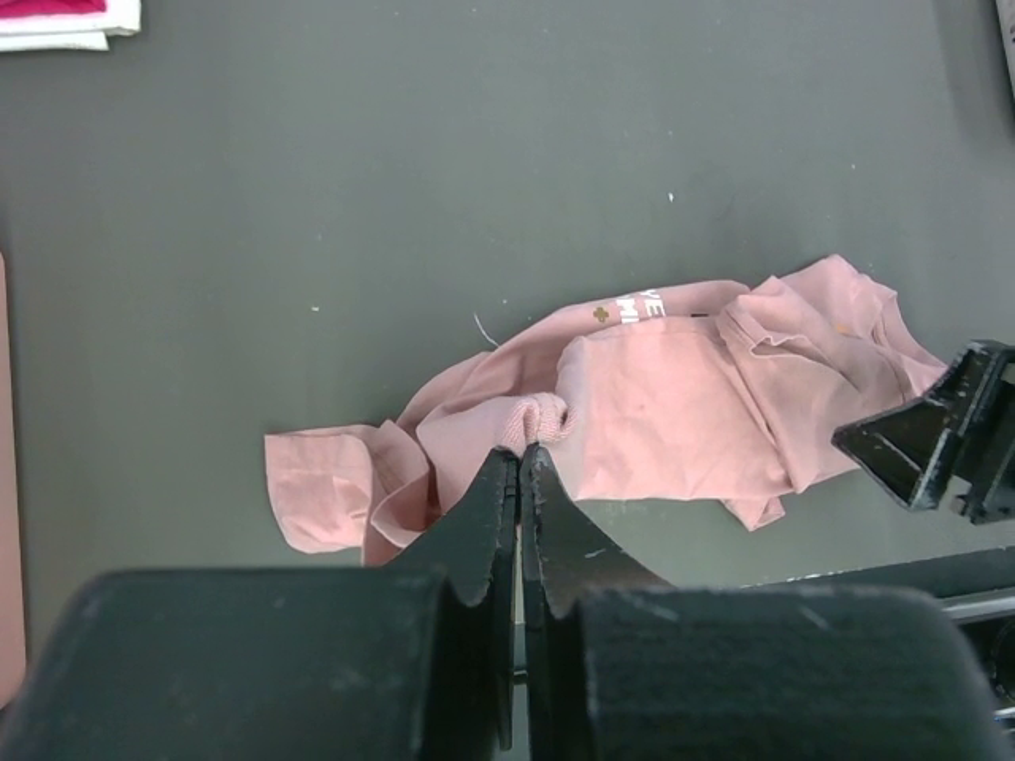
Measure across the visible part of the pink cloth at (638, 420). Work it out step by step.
Real span: about 51.9 cm
Endpoints: (268, 491), (940, 364)
Apparent span = sqrt((940 - 268)^2 + (491 - 364)^2) = 684 px
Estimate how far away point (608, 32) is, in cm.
48.0
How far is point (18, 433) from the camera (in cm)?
38.0
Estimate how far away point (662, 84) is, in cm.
48.5
